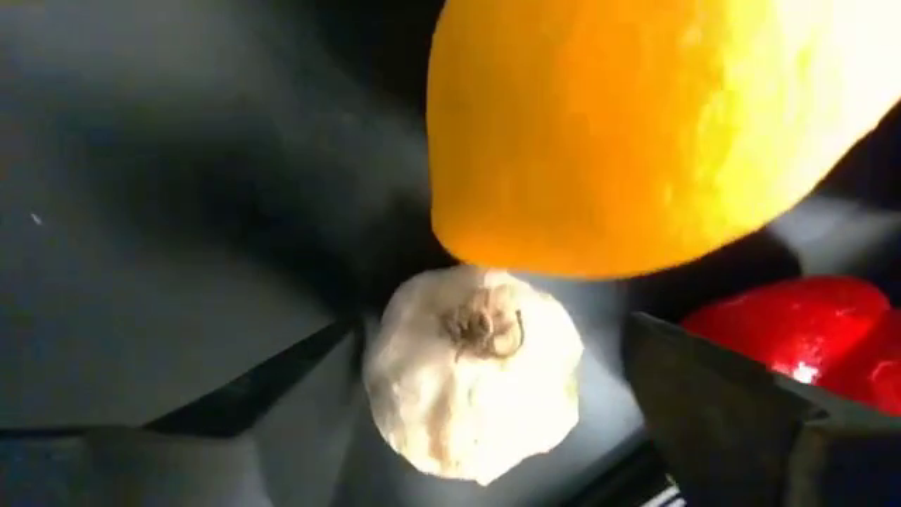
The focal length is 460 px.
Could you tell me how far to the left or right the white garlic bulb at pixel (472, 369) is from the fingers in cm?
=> Left: 0.8 cm.
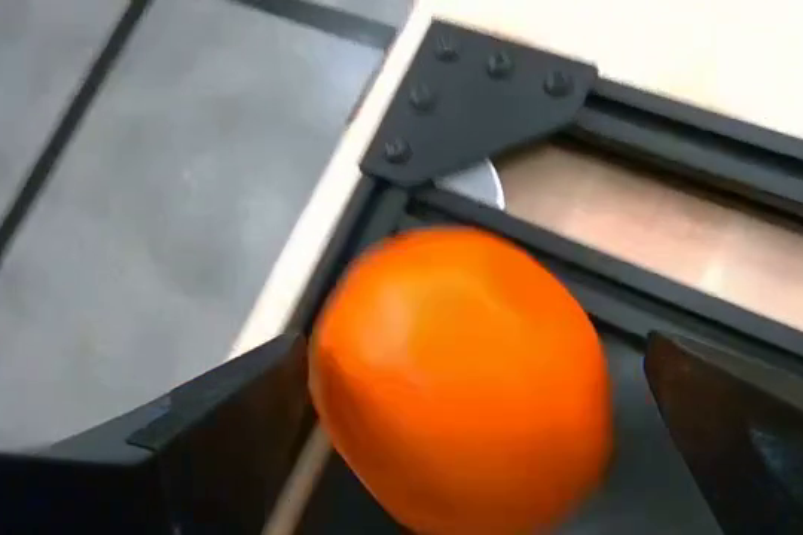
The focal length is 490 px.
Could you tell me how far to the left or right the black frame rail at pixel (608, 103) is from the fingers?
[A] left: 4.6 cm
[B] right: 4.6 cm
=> [B] right: 4.6 cm
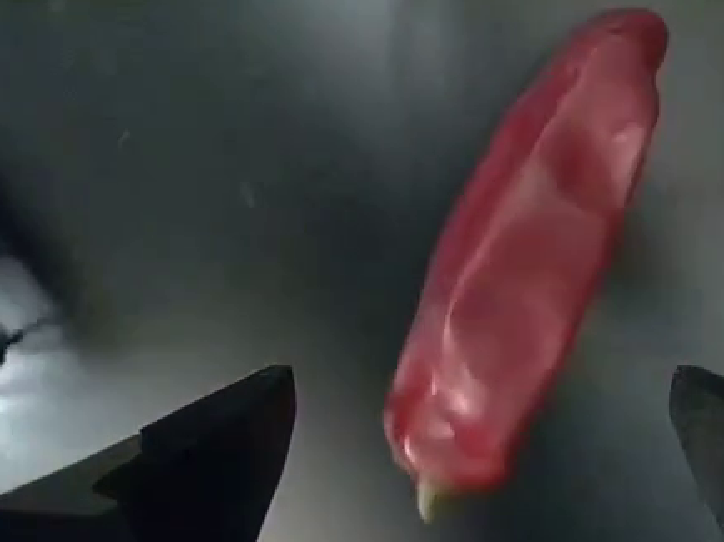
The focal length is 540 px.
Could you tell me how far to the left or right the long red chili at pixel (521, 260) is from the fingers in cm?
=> Right: 0.7 cm.
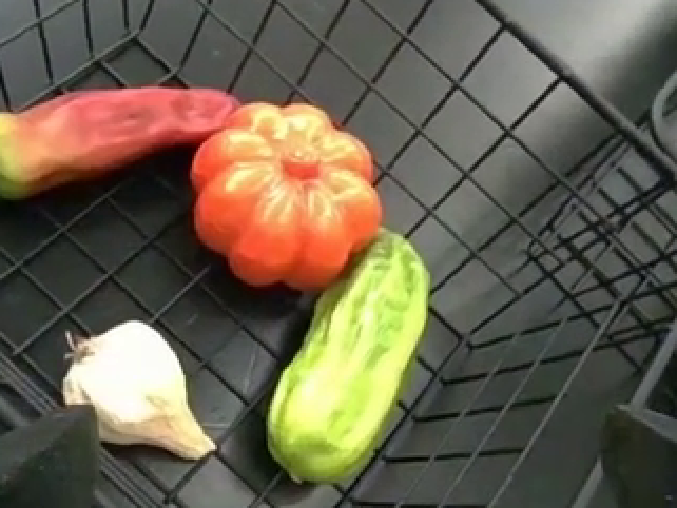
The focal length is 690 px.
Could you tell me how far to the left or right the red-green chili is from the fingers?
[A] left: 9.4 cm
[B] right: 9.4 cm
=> [A] left: 9.4 cm
